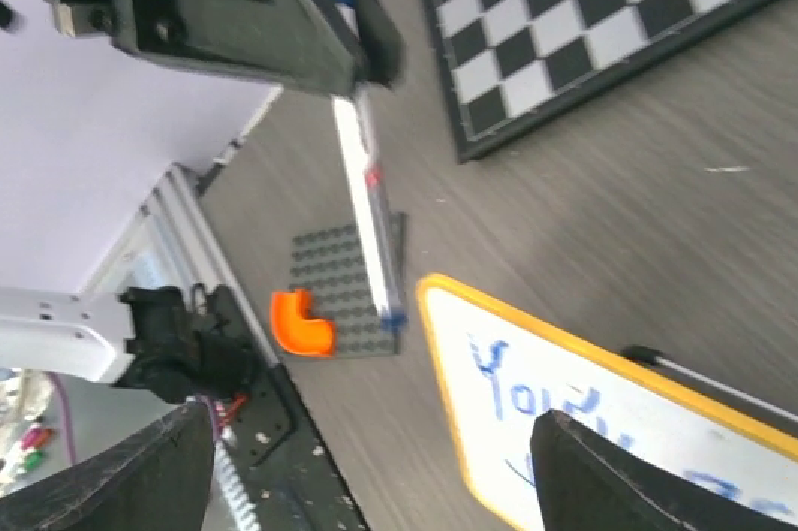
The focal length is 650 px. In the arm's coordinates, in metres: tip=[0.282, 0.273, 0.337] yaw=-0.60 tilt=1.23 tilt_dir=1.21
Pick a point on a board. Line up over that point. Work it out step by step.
Board: at (517, 370)
Going straight down, the gripper lands at: (667, 488)
Error right in the picture ≈ -0.030 m
Error up in the picture ≈ 0.049 m
Picture right, in the arm's axes = (cos(yaw), sin(yaw)) = (cos(-0.60), sin(-0.60)) = (0.825, -0.565)
Picture up, in the arm's axes = (-sin(yaw), cos(yaw)) = (0.565, 0.825)
Move = error right × picture right + error up × picture up = -0.030 × (0.825, -0.565) + 0.049 × (0.565, 0.825) = (0.003, 0.057) m
Goal = tip + move = (0.282, 0.273) + (0.003, 0.057) = (0.285, 0.330) m
Length of the move = √(0.003² + 0.057²) = 0.057 m
Lined up to begin with (within 0.02 m)? 0.057 ≥ 0.02, so no
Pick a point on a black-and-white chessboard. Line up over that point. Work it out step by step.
Black-and-white chessboard: at (544, 38)
Going straight down, the gripper lands at: (667, 488)
Error right in the picture ≈ -0.042 m
Error up in the picture ≈ 0.339 m
Picture right, in the arm's axes = (cos(yaw), sin(yaw)) = (cos(-0.60), sin(-0.60)) = (0.825, -0.565)
Picture up, in the arm's axes = (-sin(yaw), cos(yaw)) = (0.565, 0.825)
Move = error right × picture right + error up × picture up = -0.042 × (0.825, -0.565) + 0.339 × (0.565, 0.825) = (0.157, 0.303) m
Goal = tip + move = (0.282, 0.273) + (0.157, 0.303) = (0.439, 0.576) m
Length of the move = √(0.157² + 0.303²) = 0.341 m
Lined up to begin with (within 0.02 m)? 0.341 ≥ 0.02, so no
